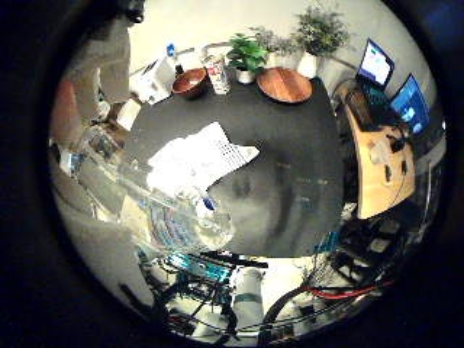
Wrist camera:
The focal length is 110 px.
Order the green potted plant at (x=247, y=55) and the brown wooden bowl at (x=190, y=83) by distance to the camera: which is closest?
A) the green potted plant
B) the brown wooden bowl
A) the green potted plant
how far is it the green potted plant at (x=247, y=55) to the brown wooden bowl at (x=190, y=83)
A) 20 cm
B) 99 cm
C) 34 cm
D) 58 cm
C) 34 cm
